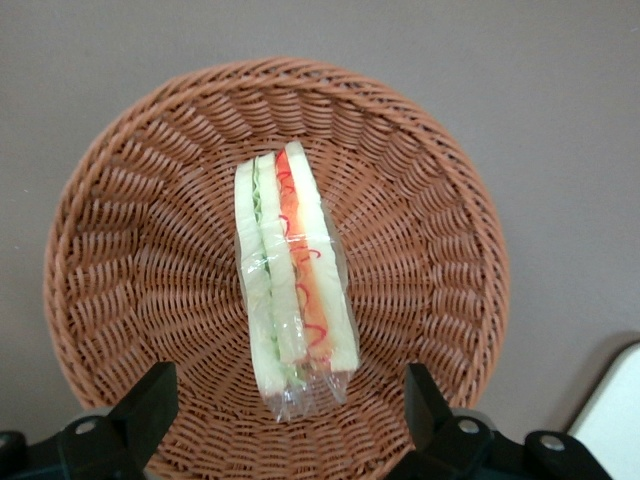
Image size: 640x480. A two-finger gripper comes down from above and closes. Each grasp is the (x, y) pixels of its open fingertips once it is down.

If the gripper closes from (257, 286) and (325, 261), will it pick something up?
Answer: No

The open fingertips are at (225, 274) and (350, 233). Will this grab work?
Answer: Yes

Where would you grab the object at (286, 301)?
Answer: [[220, 284], [359, 237]]

